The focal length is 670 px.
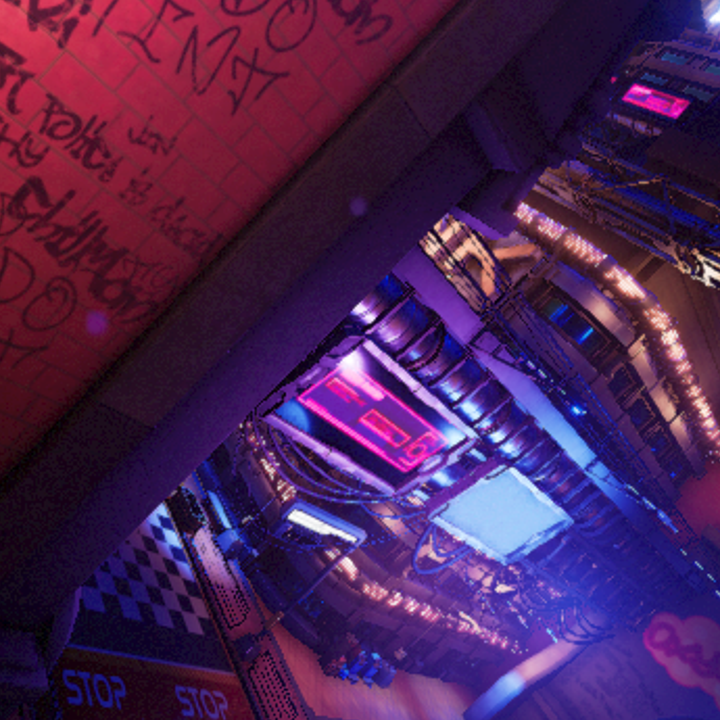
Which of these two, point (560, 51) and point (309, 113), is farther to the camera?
point (560, 51)

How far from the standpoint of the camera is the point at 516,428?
22584 millimetres

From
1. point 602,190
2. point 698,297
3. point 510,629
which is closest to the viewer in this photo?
point 602,190

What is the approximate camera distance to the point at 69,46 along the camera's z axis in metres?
6.65

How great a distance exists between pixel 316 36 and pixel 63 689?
20.0 metres

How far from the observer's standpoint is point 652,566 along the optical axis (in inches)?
1512

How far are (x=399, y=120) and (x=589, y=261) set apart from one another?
25.1 meters

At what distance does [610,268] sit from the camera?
32092 millimetres

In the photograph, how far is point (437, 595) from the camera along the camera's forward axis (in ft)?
129

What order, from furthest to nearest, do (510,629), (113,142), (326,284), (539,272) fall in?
(510,629) > (539,272) > (326,284) > (113,142)

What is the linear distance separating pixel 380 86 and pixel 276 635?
2939cm

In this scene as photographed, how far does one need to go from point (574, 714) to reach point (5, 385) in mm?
46324

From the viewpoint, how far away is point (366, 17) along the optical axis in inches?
335

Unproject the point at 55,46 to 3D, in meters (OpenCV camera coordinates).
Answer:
(-3.38, -3.48, 6.57)

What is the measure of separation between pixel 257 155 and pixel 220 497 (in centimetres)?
3141

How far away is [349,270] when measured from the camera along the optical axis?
12.5m

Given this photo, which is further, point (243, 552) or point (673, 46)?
point (673, 46)

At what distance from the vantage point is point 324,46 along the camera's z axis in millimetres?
8432

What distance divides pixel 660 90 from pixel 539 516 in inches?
2113

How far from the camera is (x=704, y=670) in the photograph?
1764 inches

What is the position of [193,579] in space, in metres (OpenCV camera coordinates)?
(-7.68, 9.57, 30.84)

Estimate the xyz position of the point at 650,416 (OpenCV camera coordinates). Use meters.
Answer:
(15.84, 2.68, 42.03)

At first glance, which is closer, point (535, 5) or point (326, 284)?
point (535, 5)
